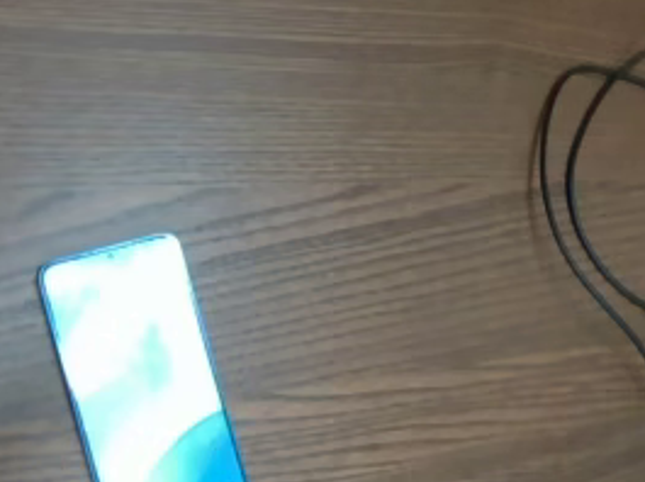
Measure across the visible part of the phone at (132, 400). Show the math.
True size ≈ 7.3 cm
Endpoints: (77, 416), (215, 377)
Apparent size = √((215 - 77)² + (416 - 377)²) = 143 px
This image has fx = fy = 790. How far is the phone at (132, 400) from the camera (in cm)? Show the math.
Distance from the camera = focal length · true size / apparent size = 790 · 7.3 / 143 = 40.3 cm
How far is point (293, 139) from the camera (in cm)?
48.9
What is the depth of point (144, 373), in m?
0.42
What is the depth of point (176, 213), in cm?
44.8
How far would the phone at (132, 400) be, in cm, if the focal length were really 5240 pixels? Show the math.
Distance from the camera = focal length · true size / apparent size = 5240 · 7.3 / 143 = 267.5 cm
